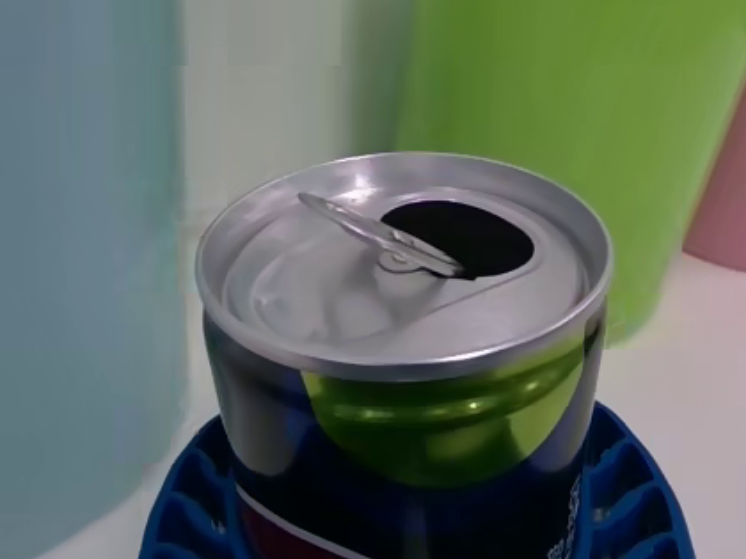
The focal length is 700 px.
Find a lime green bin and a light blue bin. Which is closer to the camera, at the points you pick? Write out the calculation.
Lime green bin: at (608, 11), depth: about 25.4 cm
Light blue bin: at (93, 370), depth: about 20.4 cm
Comparison: 20.4 < 25.4
Closer: light blue bin
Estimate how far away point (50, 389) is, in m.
0.20
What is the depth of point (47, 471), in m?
0.21
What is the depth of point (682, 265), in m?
0.43
